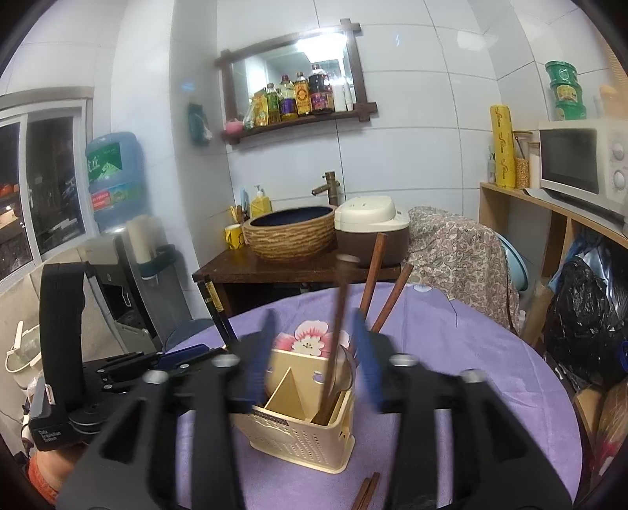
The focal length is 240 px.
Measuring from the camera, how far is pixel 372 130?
0.976 metres

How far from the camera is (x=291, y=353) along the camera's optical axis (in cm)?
21.8

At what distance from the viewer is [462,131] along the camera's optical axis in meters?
0.873

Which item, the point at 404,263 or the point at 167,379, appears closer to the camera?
the point at 167,379

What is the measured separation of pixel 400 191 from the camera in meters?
1.055

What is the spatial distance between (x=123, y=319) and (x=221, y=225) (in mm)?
682

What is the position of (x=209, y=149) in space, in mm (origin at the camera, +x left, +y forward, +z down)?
(502, 1000, -499)

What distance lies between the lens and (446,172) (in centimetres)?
96.9

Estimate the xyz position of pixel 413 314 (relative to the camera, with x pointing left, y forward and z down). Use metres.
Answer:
(-0.202, 0.451, 0.122)

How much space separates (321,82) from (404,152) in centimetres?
49.0

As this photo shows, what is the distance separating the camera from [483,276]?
0.634m

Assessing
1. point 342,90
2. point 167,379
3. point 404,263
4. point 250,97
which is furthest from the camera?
point 250,97

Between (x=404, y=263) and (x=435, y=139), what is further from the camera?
(x=435, y=139)

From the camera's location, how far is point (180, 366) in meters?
0.143

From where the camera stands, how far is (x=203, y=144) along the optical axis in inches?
36.37

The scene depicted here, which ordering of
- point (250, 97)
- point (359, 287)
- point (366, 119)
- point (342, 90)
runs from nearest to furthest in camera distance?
point (359, 287)
point (342, 90)
point (366, 119)
point (250, 97)

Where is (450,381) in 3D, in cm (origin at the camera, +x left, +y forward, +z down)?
(-5.1, 7.0, 4.7)

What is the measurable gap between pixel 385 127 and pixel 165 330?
4.414 ft

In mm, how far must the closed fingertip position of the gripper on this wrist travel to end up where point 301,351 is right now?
324

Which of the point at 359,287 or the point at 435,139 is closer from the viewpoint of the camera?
the point at 359,287

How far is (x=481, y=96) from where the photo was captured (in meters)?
0.773

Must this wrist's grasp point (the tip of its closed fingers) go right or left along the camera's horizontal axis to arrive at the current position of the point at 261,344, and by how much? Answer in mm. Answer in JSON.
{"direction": "left", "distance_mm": 23}

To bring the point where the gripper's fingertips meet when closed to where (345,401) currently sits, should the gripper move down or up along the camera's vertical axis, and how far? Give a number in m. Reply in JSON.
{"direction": "down", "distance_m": 0.075}

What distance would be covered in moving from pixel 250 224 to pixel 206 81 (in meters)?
0.821

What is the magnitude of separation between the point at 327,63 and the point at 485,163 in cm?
90.5

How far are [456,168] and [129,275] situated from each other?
1.482m

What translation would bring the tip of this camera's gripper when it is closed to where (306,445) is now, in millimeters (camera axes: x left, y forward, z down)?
(8, 41, 140)
